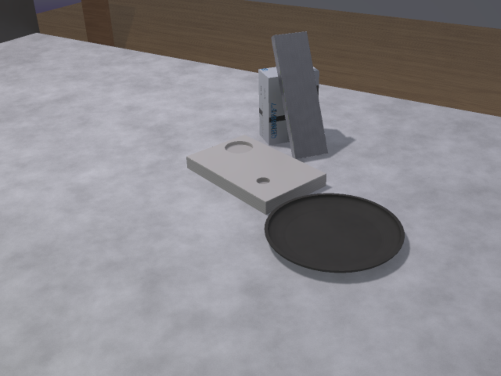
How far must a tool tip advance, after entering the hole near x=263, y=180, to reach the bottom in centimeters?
0.7 cm
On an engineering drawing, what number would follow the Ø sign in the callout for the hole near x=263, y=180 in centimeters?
2.1 cm
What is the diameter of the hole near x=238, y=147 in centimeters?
4.8 cm
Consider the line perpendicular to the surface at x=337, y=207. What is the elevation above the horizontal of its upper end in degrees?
76 degrees
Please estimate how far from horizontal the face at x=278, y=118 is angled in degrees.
90 degrees
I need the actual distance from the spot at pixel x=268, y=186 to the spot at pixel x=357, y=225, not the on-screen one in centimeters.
14.6 cm
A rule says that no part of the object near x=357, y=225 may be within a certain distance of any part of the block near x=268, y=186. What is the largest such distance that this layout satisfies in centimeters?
1.1 cm
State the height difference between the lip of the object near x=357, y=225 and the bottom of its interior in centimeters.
1.2 cm
